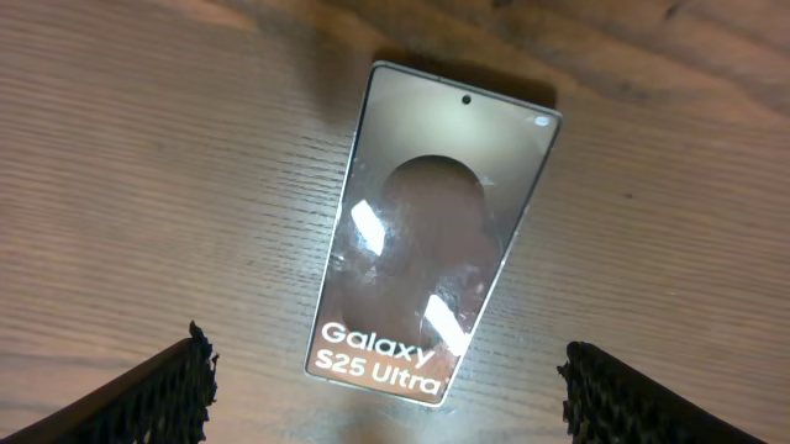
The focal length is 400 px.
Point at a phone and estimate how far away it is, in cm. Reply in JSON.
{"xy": [453, 142], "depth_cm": 15.7}
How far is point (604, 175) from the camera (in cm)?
17.1
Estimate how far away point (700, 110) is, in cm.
15.8
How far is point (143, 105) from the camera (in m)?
0.165
